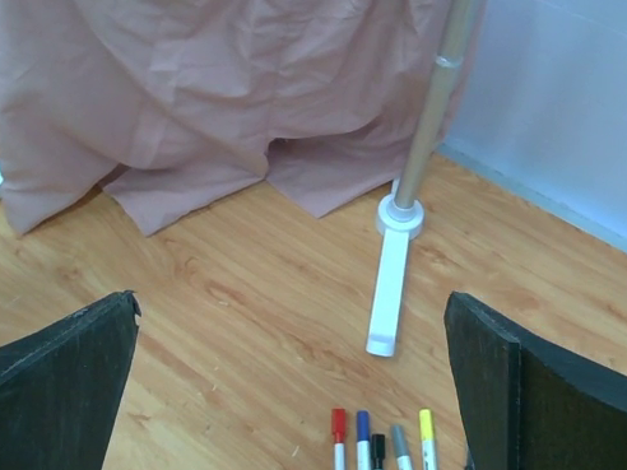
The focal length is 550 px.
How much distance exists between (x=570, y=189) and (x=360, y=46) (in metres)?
0.363

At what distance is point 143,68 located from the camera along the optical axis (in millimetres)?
521

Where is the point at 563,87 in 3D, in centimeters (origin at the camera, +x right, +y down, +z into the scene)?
(28.2, -16.7, 61.7)

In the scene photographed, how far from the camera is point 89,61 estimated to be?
0.518 meters

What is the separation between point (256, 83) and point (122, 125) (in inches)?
6.52

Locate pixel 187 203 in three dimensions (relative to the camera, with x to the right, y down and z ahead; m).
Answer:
(-0.154, -0.039, 0.674)

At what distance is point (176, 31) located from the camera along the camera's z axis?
501 millimetres

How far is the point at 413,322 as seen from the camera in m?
0.620

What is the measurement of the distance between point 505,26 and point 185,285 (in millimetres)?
464

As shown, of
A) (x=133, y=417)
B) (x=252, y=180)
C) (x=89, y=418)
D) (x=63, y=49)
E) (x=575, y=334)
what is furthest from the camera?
(x=252, y=180)

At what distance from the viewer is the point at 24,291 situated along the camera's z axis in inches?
24.36

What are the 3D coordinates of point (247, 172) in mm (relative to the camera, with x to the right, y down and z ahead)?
(-83, -79, 692)

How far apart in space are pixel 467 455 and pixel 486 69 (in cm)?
43.8

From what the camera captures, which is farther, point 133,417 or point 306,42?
point 133,417

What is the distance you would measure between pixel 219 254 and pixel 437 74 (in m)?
0.325

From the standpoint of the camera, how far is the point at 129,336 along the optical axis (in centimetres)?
14.2

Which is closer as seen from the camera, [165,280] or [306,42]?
[306,42]

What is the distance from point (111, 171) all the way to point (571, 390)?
0.700 metres

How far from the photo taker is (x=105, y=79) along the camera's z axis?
540 mm

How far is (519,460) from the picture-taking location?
0.316 feet

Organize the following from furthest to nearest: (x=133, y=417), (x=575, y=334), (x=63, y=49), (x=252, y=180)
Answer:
(x=252, y=180) → (x=575, y=334) → (x=133, y=417) → (x=63, y=49)

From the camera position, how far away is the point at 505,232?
69.3cm

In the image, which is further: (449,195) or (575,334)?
(449,195)
